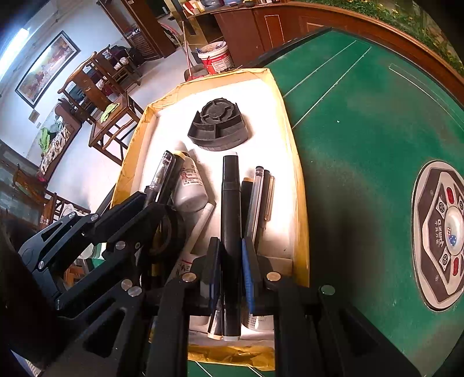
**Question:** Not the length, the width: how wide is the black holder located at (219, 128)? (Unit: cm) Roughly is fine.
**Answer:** 6

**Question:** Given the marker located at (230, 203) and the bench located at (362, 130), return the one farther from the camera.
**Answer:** bench

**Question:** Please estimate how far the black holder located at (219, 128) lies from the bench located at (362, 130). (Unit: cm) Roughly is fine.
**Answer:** 17

